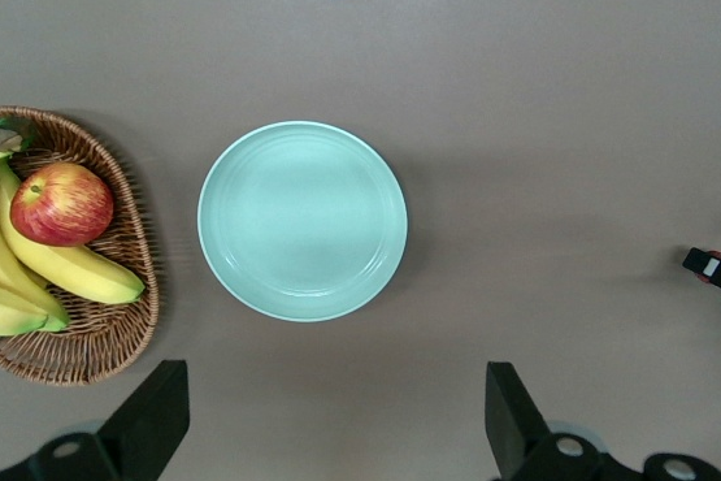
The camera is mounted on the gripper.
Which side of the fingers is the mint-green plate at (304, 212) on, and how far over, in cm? Left by 5.5 cm.
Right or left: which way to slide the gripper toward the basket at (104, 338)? Left.
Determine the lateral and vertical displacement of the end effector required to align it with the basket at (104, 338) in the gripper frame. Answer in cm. Left by 26.3 cm; down by 12.8 cm.
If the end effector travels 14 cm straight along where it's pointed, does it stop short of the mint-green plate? Yep.
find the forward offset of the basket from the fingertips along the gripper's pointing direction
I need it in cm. 33.9 cm.
